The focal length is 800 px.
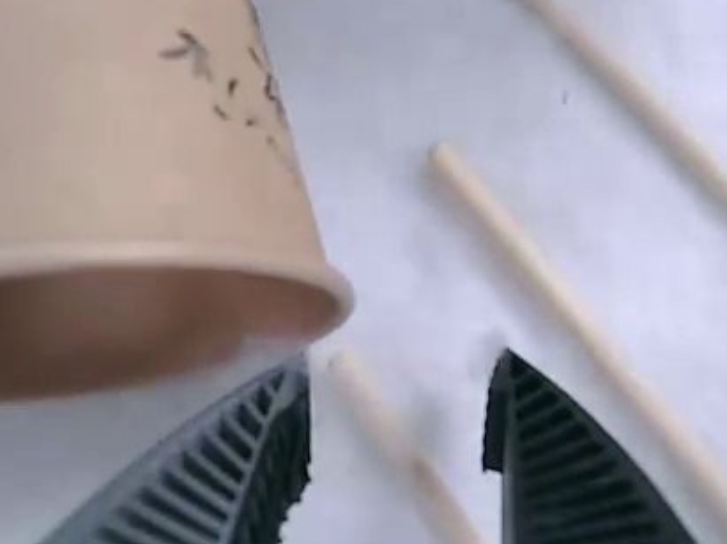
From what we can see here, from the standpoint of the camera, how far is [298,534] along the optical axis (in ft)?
0.464

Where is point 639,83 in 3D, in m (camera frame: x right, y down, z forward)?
(0.051, -0.035, 0.146)

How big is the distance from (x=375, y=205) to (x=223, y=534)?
74 mm

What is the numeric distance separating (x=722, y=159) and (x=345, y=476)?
88 mm

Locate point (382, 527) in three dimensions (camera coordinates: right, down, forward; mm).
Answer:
(3, 44, 141)

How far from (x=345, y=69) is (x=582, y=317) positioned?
0.064 meters

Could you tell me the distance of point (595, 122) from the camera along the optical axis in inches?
5.80

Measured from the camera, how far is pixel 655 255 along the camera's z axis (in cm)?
14.3

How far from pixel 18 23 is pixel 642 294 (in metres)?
0.109

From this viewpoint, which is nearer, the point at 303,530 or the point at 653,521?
the point at 653,521

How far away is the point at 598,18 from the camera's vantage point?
5.89 inches

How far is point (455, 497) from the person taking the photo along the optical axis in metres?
0.140

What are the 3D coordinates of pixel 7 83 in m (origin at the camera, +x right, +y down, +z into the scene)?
(-0.035, -0.018, 0.077)

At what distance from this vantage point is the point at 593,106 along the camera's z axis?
0.148 meters

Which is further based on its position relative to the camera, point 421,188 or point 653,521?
point 421,188

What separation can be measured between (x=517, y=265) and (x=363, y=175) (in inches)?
1.29

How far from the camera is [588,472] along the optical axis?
100mm

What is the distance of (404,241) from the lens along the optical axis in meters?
0.147

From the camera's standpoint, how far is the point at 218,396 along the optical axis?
5.74 inches
